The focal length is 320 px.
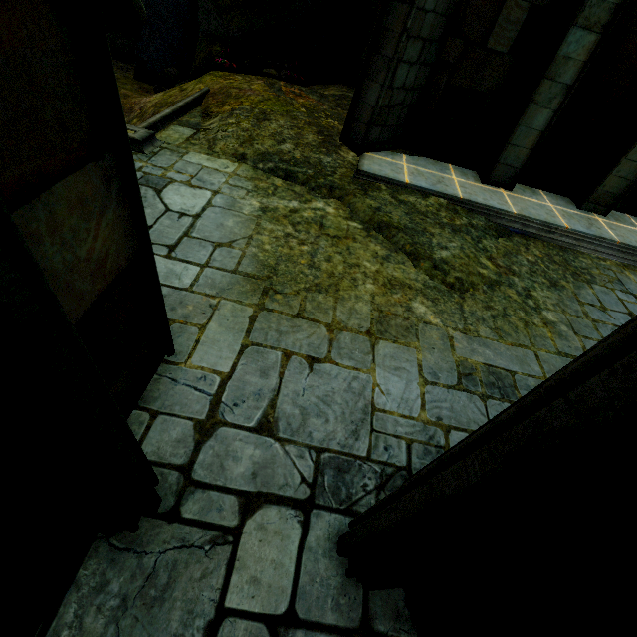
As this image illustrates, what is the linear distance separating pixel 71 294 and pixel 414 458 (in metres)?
2.81

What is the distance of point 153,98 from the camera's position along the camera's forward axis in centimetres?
869

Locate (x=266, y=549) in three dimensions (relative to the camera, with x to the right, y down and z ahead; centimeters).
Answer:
(-36, 160, 221)

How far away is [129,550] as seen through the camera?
6.74 ft

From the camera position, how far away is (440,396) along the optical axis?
3.36m

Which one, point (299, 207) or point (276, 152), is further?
point (276, 152)

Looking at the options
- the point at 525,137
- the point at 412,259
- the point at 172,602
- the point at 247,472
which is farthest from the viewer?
the point at 525,137

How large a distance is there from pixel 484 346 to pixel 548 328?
129cm

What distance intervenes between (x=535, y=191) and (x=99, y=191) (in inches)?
344

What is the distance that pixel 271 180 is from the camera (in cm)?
573

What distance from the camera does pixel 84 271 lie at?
1667 mm

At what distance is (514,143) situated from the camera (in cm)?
647

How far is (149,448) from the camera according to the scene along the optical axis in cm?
247

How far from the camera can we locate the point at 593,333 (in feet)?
15.2

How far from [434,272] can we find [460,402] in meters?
2.16

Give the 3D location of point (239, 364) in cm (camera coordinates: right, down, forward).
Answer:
(-77, 45, 312)

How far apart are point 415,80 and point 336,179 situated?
256 cm

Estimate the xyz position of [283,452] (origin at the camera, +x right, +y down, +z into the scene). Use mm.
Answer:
(-295, 1116, 2656)

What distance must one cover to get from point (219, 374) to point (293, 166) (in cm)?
459

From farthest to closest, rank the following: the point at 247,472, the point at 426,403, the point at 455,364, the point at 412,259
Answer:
1. the point at 412,259
2. the point at 455,364
3. the point at 426,403
4. the point at 247,472

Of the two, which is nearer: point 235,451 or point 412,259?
point 235,451

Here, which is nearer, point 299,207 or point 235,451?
point 235,451

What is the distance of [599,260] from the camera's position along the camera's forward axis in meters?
6.34
